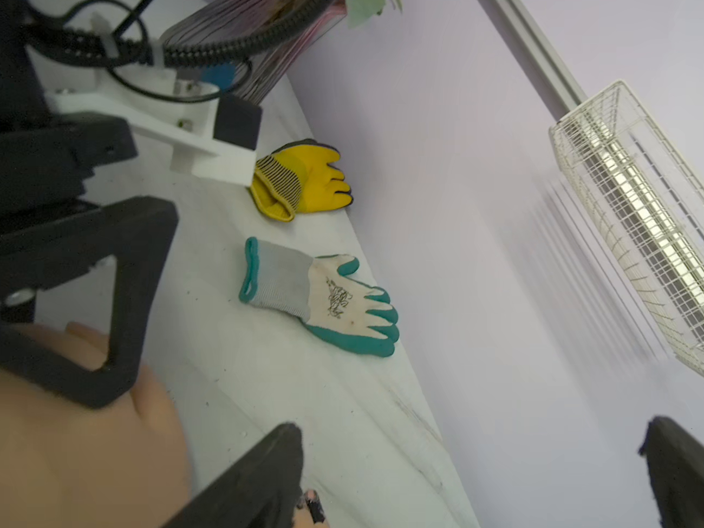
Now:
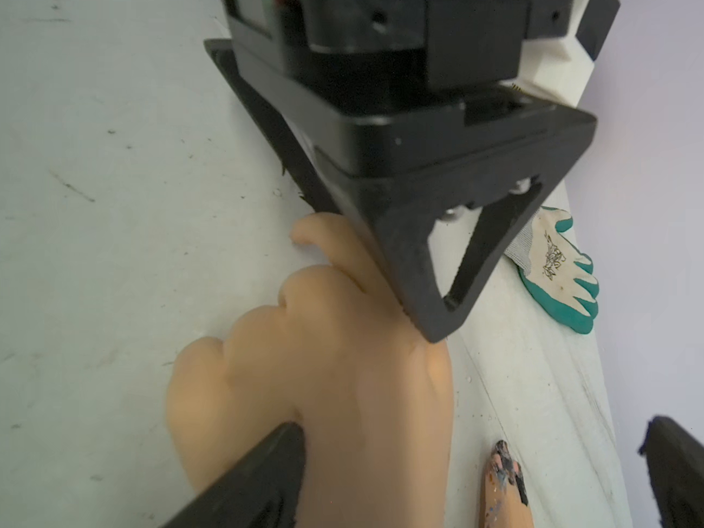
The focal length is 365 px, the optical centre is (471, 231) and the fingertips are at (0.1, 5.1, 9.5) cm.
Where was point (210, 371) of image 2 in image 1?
out of view
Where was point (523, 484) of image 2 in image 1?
[321, 507]
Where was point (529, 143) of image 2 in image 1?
[79, 237]
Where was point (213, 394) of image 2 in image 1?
out of view
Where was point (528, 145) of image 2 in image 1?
[79, 238]
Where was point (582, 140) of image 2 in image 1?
[162, 222]
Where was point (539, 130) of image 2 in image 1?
[87, 227]
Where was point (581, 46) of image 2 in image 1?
[227, 143]
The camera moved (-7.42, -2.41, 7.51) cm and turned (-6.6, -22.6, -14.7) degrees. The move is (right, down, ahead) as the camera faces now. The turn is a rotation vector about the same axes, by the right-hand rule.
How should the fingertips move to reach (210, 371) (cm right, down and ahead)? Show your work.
Same point in image 1: out of view, so can't triangulate
Estimated depth ≈ 11.8 cm
Right of the camera ≈ -8.5 cm
Down from the camera ≈ 4.2 cm
Offset = (right, down, depth) − fingertips = (-8.5, 4.2, 11.8) − (0.1, 5.1, 9.5) = (-8.6, -0.9, 2.3) cm
If I closed now, would that point be between the fingertips? no
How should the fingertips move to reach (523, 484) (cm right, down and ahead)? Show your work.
Same point in image 1: (321, 507)
Lens distortion: small
With the camera's turn undone = (321, 507) rotated by (6.6, 22.6, 14.7) degrees = (427, 402)
Disparity in x = 427 − 523 = -96 px
Pixels from centre = 427 − 471 = -44 px
Depth = (focal length × move right − pixels from centre × move ahead) / disparity = (365 × (-7.42) − (-44) × 7.51) / (-96) = (-2708.3 − (-330.44)) / (-96) = -2377.86 / (-96) = 24.8 cm
Right of the camera ≈ 3.6 cm
Down from the camera ≈ 16.1 cm
Offset = (right, down, depth) − fingertips = (3.6, 16.1, 24.8) − (0.1, 5.1, 9.5) = (3.5, 11.0, 15.3) cm
If I closed now, would that point be between the fingertips? no
